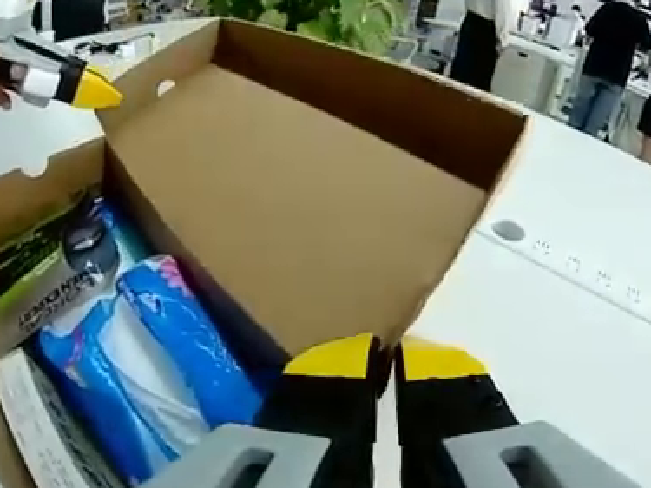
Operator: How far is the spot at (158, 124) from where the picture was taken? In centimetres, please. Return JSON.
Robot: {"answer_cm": 27.5}
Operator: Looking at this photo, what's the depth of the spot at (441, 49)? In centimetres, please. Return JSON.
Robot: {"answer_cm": 327.3}
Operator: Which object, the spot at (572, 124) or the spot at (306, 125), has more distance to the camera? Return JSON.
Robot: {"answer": "spot at (572, 124)"}
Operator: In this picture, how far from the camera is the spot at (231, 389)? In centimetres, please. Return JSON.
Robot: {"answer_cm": 17.0}
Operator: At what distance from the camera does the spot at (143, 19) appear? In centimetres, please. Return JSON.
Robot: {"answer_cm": 423.9}
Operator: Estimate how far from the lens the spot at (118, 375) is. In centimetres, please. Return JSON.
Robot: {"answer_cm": 14.0}
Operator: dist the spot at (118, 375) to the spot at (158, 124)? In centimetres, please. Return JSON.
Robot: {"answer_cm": 21.3}
